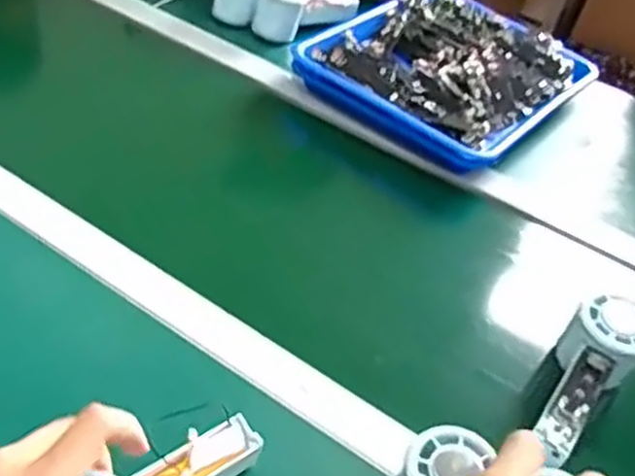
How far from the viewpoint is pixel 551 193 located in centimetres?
81.3

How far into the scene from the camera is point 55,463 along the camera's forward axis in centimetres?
36.4

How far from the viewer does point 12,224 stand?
0.61 metres

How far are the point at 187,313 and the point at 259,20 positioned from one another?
46.1 centimetres

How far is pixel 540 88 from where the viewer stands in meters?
0.91

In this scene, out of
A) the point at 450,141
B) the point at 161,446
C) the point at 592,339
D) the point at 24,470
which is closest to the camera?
the point at 24,470

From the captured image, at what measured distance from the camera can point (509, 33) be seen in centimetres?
97.7

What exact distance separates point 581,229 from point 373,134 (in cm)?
22.9

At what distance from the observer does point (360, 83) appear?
820mm

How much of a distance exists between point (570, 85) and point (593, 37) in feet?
6.22

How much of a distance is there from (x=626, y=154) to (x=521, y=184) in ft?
0.53

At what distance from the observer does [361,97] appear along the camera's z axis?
0.81 metres

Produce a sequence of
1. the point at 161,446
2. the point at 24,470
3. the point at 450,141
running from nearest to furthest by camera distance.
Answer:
1. the point at 24,470
2. the point at 161,446
3. the point at 450,141

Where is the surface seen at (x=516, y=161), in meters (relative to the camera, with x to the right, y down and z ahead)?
(0.213, -0.083, 0.841)

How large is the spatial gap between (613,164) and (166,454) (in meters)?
0.63

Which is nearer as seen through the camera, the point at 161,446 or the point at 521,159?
the point at 161,446

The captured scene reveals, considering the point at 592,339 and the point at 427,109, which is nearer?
the point at 592,339

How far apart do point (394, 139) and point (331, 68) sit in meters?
0.10

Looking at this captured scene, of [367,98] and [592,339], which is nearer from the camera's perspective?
[592,339]

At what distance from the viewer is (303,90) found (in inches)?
33.85

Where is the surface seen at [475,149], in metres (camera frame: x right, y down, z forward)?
(0.154, -0.088, 0.765)

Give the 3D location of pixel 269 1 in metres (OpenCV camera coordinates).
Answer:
(-0.058, -0.283, 0.894)

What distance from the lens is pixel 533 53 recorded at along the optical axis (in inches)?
37.47
